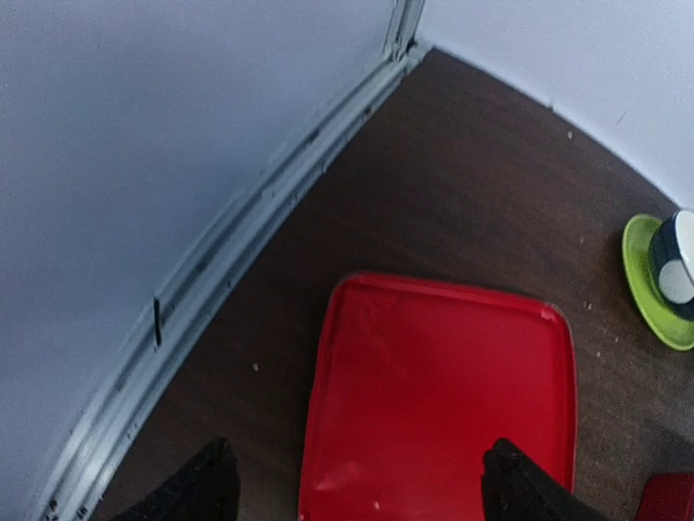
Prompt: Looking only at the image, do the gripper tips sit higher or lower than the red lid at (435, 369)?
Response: lower

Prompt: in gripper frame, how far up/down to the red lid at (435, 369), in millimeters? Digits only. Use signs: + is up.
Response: -69

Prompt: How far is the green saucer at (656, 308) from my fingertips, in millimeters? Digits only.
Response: 353

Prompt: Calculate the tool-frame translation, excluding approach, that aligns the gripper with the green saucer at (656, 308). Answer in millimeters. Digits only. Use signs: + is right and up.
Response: 298, -62

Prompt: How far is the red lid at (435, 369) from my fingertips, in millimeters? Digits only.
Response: 150

